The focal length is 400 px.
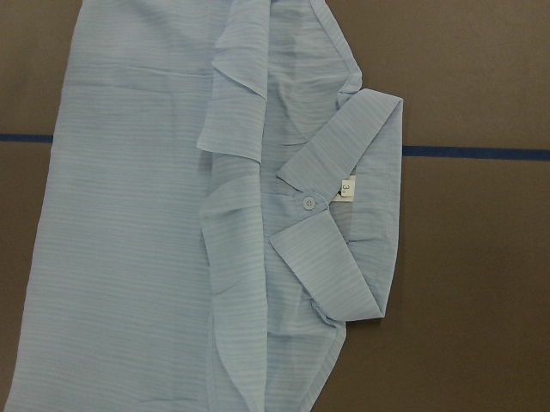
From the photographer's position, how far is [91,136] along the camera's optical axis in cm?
46.0

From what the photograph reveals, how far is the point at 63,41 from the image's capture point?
0.504 metres

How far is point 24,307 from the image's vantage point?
16.98 inches

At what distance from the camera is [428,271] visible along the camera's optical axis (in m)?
0.343

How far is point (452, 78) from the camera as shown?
0.370 meters

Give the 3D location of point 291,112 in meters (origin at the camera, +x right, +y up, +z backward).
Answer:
(0.016, 0.094, -0.405)

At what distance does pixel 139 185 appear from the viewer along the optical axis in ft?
1.418

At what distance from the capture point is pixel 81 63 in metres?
0.486

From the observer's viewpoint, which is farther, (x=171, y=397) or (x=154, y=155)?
(x=154, y=155)

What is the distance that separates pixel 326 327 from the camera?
13.88 inches

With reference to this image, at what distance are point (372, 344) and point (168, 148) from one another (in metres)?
0.284

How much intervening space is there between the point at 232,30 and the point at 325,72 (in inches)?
4.66

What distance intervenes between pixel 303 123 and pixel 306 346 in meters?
0.214

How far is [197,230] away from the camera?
408mm

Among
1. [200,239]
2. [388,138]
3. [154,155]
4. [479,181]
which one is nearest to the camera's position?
[479,181]

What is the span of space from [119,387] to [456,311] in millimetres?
323

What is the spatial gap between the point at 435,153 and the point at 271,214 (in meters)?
0.163

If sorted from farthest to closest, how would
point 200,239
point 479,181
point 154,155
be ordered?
1. point 154,155
2. point 200,239
3. point 479,181

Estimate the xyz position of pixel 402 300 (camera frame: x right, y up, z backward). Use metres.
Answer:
(0.109, -0.083, -0.344)

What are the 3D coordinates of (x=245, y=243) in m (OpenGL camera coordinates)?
(-0.029, -0.037, -0.377)

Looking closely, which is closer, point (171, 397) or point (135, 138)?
point (171, 397)

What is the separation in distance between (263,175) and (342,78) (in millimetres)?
124
